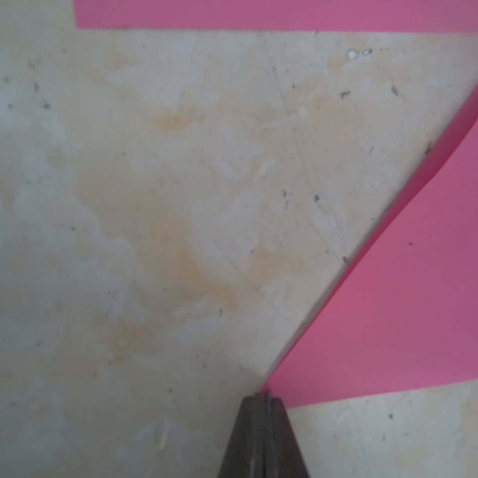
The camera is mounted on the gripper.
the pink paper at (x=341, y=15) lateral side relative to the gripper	right
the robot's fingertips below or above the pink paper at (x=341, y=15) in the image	below
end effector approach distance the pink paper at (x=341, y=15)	6.2 cm
